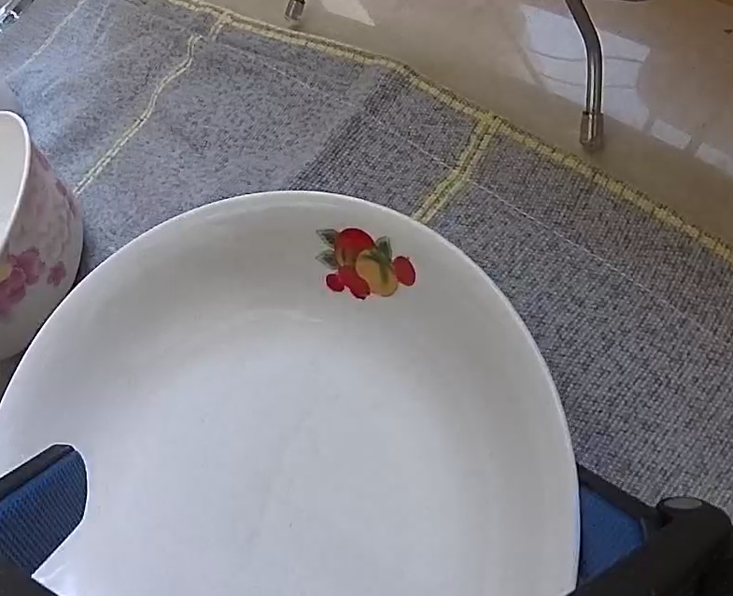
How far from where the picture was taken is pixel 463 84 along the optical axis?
0.223 m

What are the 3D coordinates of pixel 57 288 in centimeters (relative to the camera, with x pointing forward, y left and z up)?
(24.8, 11.8, 0.4)

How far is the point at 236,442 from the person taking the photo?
17.1 cm

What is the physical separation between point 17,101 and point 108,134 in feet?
0.307

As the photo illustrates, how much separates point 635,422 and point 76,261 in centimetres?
21.0

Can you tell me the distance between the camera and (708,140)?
18.0 cm

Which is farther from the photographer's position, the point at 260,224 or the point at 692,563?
the point at 260,224

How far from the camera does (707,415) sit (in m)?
0.154

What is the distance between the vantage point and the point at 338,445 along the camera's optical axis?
0.159 metres

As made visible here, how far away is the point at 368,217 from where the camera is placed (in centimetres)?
15.2

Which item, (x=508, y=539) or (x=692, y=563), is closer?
(x=692, y=563)

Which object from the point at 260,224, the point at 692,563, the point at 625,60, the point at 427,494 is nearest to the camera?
the point at 692,563

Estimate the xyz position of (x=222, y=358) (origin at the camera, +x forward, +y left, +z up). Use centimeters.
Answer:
(17.8, 3.7, -1.6)

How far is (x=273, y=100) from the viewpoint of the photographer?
26.0 centimetres

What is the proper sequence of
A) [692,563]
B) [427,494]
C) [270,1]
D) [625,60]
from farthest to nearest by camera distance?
[270,1] > [625,60] > [427,494] > [692,563]

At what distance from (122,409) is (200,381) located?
0.027m

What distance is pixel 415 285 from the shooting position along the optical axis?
0.149 m

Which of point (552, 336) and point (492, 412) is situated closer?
point (492, 412)

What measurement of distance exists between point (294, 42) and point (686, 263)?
0.578ft

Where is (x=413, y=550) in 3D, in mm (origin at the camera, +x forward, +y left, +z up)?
(140, -10, -53)

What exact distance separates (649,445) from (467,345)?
0.058 metres

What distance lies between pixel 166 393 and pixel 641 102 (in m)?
0.163

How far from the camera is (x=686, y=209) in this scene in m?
0.175
